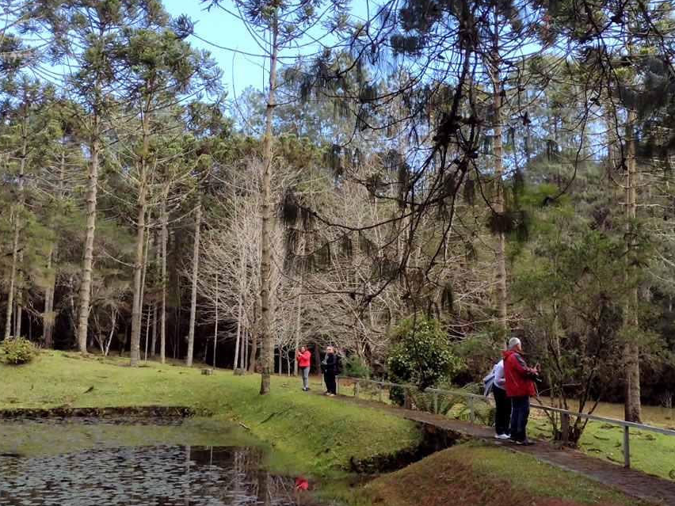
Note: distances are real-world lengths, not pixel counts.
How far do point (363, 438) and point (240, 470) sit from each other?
7.76 ft

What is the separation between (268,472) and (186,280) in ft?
96.6

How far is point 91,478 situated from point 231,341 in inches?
1267

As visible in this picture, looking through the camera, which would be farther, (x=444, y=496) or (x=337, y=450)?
(x=337, y=450)

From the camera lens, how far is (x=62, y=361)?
71.3 ft

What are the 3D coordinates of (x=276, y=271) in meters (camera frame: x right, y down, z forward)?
(-2.42, 0.72, 25.07)

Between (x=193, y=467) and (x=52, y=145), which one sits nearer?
(x=193, y=467)

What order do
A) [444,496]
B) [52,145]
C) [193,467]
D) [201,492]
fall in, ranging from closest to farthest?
[444,496]
[201,492]
[193,467]
[52,145]

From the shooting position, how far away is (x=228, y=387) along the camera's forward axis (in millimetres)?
19770

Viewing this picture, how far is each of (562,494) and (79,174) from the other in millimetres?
37464

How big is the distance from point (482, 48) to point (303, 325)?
27.1 metres

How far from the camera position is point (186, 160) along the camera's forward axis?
29.7m

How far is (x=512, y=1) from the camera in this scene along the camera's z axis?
5653 mm

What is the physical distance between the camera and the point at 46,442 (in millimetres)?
13675

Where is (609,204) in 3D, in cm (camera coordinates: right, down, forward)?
(1114, -198, 2566)

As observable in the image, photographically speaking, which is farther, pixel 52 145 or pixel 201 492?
pixel 52 145

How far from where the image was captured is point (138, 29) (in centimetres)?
2414

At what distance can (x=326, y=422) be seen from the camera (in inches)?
529

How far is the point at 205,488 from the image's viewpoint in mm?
10029

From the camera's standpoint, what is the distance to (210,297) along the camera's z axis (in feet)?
100

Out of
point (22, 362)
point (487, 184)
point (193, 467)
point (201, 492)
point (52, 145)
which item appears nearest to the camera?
point (487, 184)

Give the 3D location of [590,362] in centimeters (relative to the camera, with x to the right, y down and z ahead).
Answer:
(405, 175, 1002)

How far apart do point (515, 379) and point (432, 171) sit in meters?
3.55
